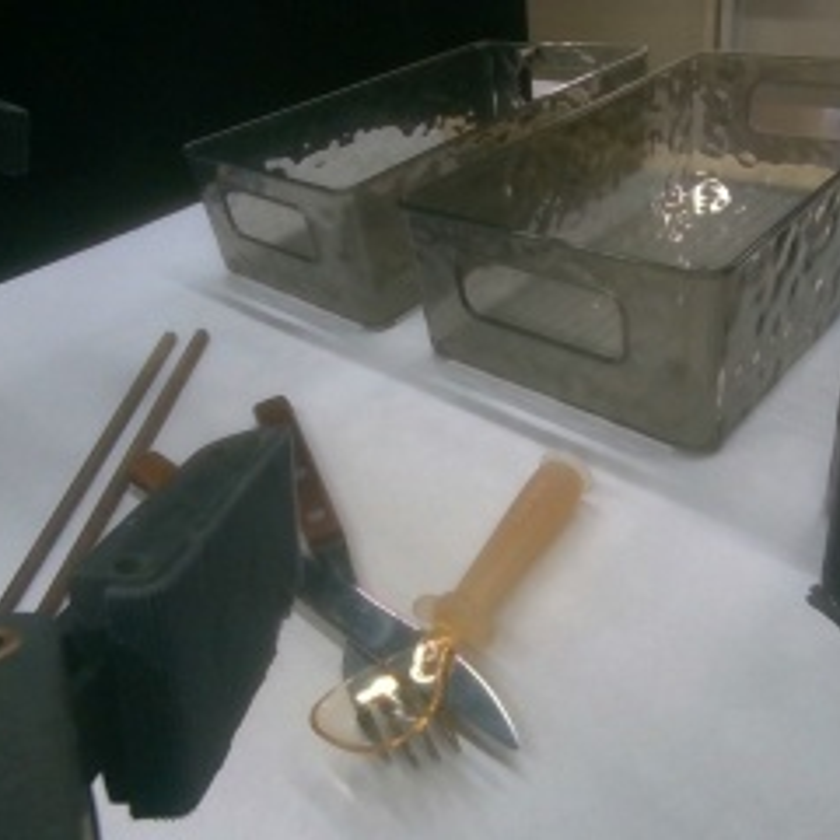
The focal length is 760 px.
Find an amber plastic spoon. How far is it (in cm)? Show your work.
Pixel: (481, 586)
Edges: (341, 748), (587, 484)
Span in the image = √((587 − 341)² + (748 − 484)²) = 361 px
Real span ≈ 11.9 cm
Depth = focal length × real span / span in the image = 760 × 11.9 / 361 = 25.1 cm
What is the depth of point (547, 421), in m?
0.315
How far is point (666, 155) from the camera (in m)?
0.478
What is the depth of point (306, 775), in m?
0.205
